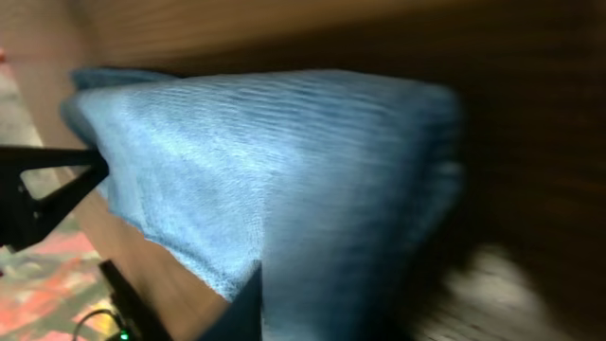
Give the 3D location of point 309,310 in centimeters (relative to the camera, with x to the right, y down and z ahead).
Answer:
(0.2, 3.6, 7.8)

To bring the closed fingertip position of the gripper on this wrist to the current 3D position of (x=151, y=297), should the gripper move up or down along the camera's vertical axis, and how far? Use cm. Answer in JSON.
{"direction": "down", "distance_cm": 12.5}

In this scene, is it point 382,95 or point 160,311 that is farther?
point 160,311

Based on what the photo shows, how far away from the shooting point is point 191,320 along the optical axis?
0.876 ft

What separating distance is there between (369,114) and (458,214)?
0.028 m

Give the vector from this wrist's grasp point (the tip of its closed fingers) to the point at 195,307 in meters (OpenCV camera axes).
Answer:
(-0.083, 0.075, 0.147)

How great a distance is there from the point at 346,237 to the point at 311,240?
1.0 cm

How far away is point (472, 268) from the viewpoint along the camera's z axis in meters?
0.066

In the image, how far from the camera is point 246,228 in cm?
11.1

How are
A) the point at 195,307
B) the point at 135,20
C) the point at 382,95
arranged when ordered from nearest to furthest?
the point at 382,95 → the point at 135,20 → the point at 195,307

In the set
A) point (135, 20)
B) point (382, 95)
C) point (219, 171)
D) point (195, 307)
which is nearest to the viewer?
point (382, 95)

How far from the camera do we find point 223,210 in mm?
119

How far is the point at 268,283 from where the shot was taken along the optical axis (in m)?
0.081

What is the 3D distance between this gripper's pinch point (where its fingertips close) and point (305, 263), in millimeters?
18

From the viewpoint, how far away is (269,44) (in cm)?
8.8

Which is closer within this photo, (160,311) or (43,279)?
(160,311)

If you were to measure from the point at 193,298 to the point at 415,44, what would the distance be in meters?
0.242

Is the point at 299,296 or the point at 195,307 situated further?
the point at 195,307

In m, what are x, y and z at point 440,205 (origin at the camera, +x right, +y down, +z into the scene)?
(0.030, 0.008, 0.065)

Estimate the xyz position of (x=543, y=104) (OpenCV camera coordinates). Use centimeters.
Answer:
(3.9, -1.0, 4.9)

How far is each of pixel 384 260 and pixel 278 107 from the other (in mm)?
46

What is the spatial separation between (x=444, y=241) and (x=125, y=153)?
0.605ft

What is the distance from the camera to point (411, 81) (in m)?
0.061

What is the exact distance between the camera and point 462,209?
0.063 metres

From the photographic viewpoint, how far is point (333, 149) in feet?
0.231

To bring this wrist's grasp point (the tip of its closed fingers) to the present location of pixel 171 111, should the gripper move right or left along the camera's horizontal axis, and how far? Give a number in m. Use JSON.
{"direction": "left", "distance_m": 0.050}

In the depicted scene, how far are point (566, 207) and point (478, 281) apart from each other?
0.94 inches
